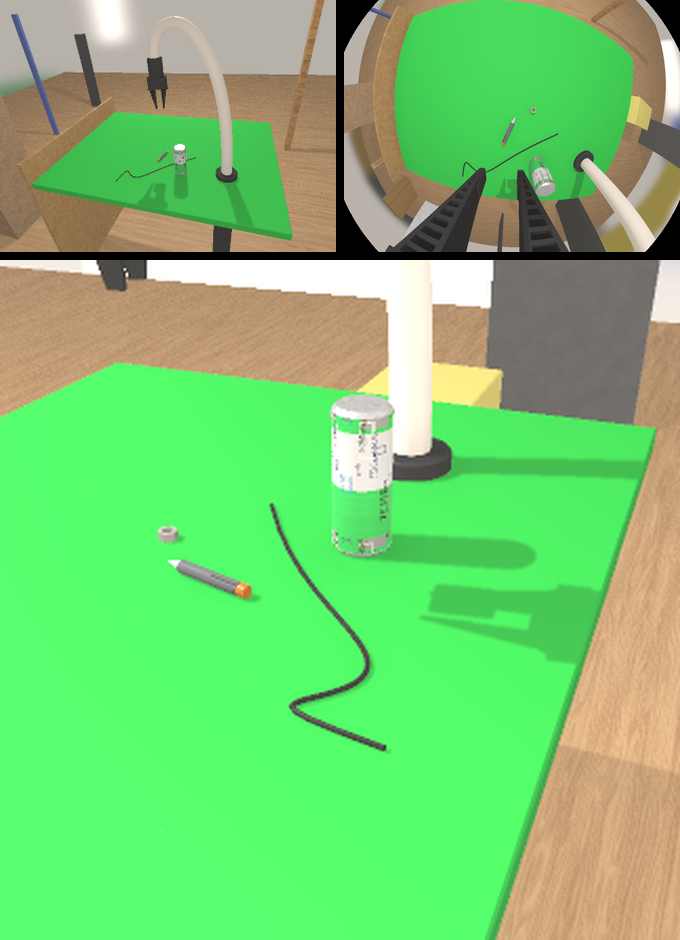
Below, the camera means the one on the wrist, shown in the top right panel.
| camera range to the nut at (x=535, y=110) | 32 cm |
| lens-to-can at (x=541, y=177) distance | 26 cm |
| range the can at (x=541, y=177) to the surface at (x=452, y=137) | 30 cm |
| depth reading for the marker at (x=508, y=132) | 33 cm |
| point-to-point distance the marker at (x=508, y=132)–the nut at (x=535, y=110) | 10 cm |
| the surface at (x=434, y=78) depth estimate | 29 cm |
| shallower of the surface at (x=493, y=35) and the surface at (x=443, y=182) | The surface at (x=493, y=35) |
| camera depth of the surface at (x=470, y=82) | 30 cm |
